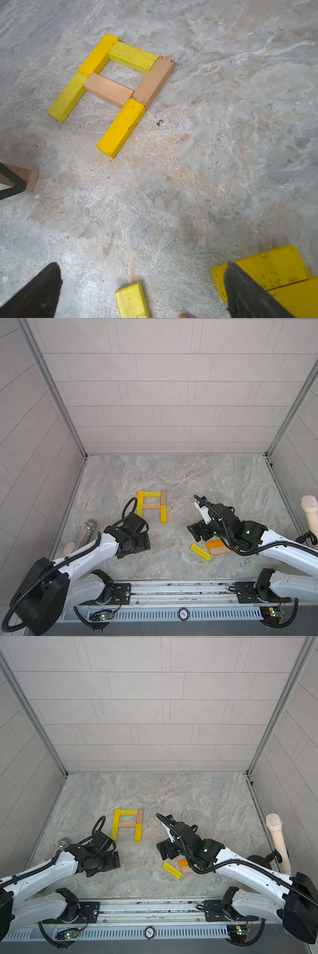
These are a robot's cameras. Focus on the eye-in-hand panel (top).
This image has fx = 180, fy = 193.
> Vertical misalignment, gripper frame, to the loose yellow block at column 131, row 300: how much and which way?
(A) down by 12.8 centimeters
(B) up by 12.8 centimeters
(A) down by 12.8 centimeters
> How far does the hand have to reach forward to get level with the tan block at column 30, row 177?
(A) 39.1 centimeters
(B) 18.7 centimeters
(C) 9.0 centimeters
(D) 81.5 centimeters
(B) 18.7 centimeters
> Should the end effector go left or right so it's aligned with the tan block at column 30, row 177?
(A) right
(B) left
(B) left
